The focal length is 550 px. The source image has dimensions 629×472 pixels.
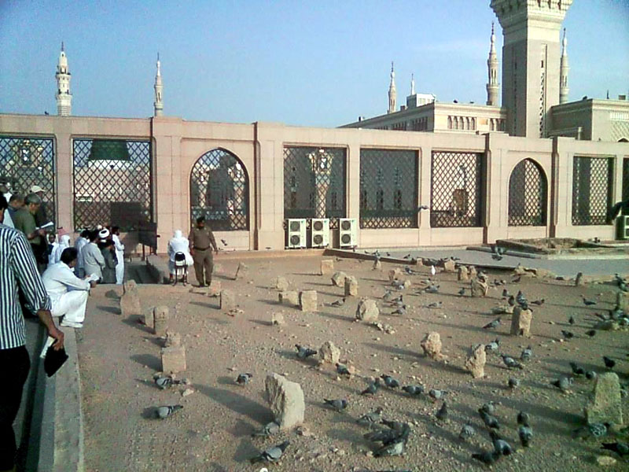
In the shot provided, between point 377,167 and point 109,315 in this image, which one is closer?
point 109,315

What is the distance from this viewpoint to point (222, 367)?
5273mm

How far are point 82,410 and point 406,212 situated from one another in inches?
584

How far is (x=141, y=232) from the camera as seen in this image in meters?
14.6

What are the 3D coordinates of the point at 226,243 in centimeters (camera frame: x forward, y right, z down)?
(1555, -246, 21)

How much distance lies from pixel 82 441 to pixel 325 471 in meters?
1.58

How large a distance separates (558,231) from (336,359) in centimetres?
1701

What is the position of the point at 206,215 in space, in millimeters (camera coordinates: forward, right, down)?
(15773, -3079, -593)

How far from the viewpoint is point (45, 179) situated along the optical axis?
14.0 m

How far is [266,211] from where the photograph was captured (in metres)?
16.0

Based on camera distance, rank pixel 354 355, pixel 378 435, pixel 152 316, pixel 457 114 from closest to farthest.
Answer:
pixel 378 435, pixel 354 355, pixel 152 316, pixel 457 114

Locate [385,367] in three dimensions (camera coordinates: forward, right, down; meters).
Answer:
(5.29, 0.68, 1.26)

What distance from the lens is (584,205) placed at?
2114 cm

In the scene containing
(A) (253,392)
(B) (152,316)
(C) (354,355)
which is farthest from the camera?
(B) (152,316)

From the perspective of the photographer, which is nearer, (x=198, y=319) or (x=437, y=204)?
(x=198, y=319)

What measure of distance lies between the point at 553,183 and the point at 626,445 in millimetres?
17976

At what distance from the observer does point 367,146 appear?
56.5 feet

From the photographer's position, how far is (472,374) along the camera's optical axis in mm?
4996

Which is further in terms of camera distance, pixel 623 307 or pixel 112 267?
pixel 112 267

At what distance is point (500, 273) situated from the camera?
11.7 m

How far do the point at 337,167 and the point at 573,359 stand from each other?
484 inches

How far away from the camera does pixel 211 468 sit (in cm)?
338

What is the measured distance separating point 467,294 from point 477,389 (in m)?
4.71
